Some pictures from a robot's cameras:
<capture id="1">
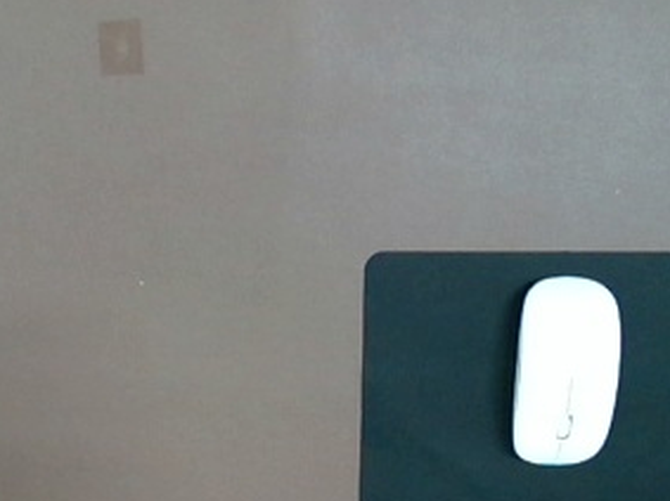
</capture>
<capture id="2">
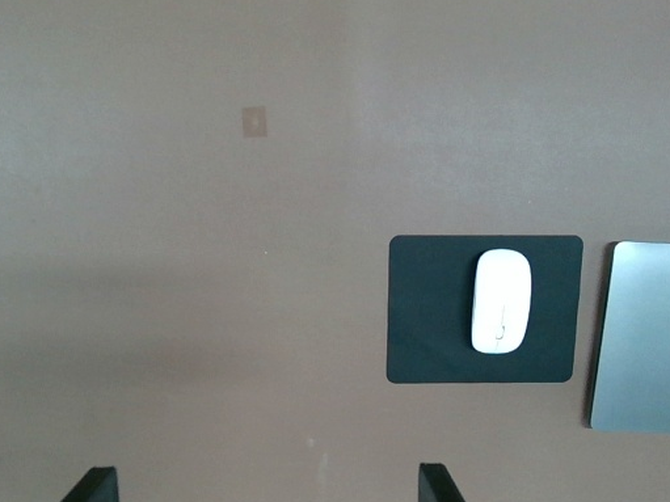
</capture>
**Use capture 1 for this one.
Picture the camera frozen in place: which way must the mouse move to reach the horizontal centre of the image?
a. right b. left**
b

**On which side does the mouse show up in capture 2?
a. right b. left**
a

